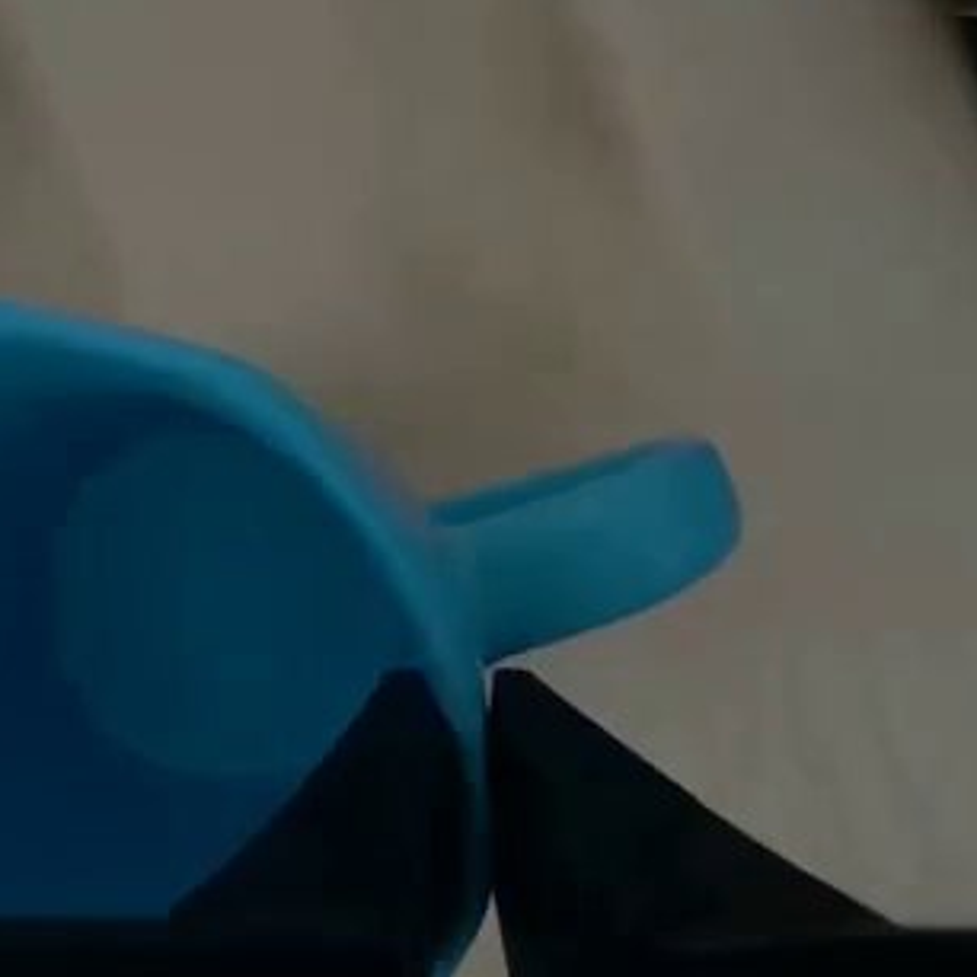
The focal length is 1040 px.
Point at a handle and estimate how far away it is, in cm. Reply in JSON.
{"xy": [589, 537], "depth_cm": 11.4}
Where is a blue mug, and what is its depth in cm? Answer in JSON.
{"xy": [23, 589], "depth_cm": 16.2}
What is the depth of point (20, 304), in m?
0.191
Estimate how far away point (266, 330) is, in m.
0.189
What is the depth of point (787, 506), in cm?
18.7
